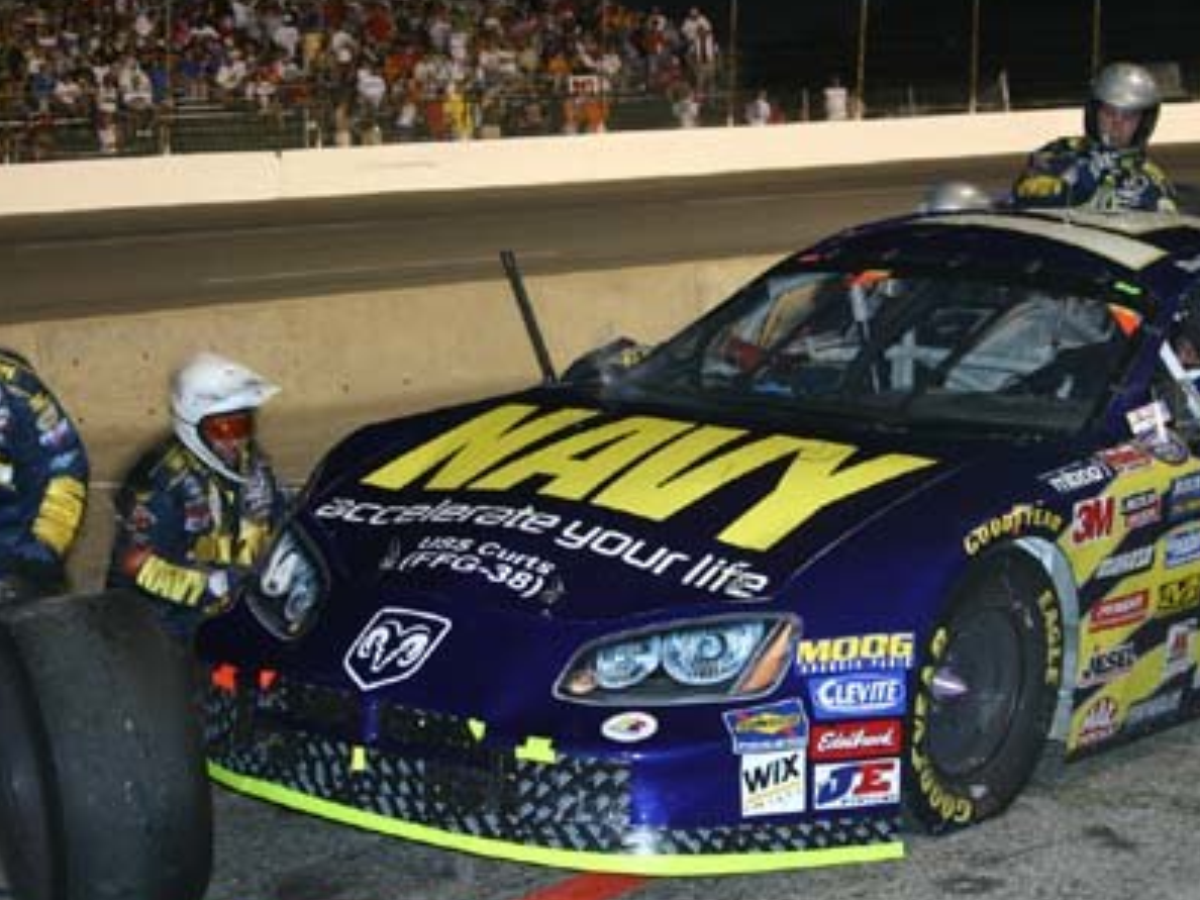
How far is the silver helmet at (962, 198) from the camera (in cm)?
1038.3
